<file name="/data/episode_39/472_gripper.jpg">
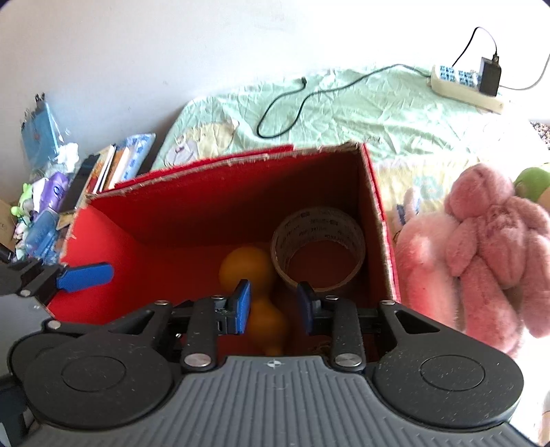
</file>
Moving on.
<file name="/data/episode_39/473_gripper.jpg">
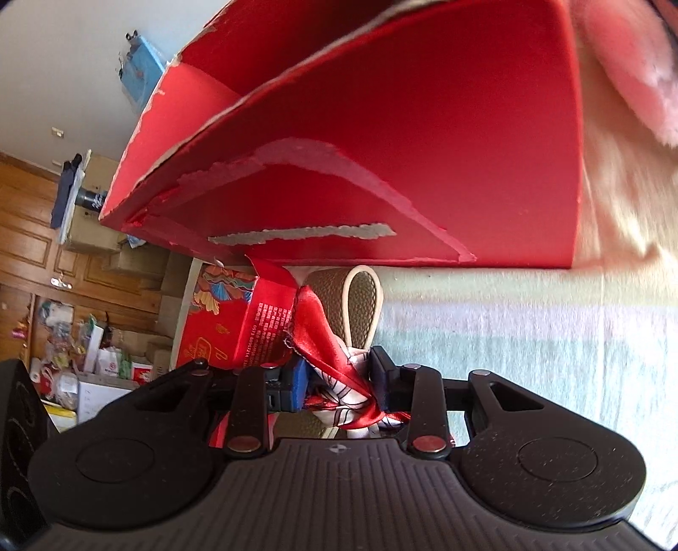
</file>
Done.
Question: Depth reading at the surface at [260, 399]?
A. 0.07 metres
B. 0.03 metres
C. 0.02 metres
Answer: A

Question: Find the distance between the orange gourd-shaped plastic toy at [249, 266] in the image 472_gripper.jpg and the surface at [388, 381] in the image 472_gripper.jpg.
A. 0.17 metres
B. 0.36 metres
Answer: A

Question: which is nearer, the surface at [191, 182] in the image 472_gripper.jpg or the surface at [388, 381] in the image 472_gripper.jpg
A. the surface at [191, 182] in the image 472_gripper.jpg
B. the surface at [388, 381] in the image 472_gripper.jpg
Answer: B

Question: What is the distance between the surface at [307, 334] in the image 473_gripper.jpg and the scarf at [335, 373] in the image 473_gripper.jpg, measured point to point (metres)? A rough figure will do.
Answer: 0.02 metres

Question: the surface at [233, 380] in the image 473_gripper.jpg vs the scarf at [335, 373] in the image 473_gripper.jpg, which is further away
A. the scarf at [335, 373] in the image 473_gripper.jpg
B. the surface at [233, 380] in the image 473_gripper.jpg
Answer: A

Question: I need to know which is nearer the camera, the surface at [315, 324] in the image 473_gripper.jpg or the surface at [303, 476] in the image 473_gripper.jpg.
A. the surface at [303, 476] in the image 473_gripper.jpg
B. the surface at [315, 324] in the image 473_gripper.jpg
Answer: A

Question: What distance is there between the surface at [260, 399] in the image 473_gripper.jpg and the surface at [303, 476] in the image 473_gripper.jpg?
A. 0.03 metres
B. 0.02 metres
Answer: A

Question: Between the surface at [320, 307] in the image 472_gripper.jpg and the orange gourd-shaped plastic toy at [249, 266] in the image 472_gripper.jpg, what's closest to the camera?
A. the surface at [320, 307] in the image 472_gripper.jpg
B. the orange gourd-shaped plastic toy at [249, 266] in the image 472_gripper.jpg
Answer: A

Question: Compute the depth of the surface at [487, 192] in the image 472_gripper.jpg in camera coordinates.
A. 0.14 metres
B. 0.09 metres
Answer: A

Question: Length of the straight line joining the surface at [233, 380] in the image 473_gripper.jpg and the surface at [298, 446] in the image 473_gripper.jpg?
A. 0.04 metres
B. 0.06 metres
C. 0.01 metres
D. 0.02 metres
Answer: A

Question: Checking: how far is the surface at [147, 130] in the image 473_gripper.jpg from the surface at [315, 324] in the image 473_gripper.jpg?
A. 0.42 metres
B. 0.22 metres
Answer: B

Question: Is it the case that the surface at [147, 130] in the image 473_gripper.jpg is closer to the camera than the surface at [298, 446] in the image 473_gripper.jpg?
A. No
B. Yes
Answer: A

